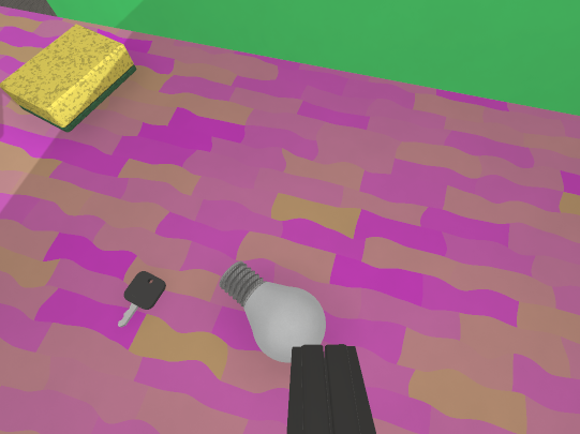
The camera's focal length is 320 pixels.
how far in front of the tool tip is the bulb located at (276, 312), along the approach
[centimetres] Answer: 6.9
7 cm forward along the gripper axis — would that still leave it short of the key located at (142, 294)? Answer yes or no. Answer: Yes.
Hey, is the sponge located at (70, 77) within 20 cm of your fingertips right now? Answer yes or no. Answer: No.
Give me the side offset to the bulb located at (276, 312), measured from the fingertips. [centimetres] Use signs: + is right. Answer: -2.2
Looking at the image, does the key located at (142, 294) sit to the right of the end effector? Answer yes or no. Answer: No.
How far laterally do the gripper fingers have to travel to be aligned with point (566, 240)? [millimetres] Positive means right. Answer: 225
